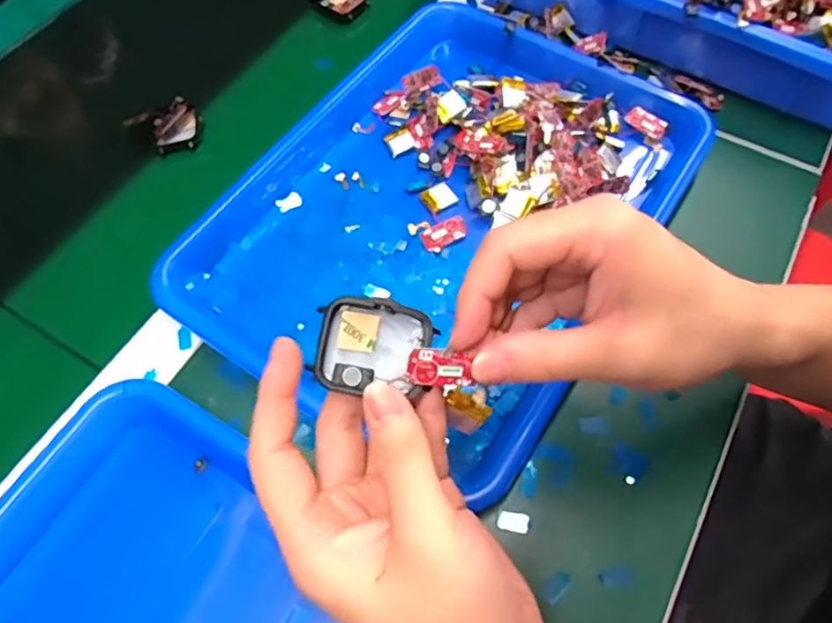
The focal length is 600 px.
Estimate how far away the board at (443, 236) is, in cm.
40.5
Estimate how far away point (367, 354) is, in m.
0.229
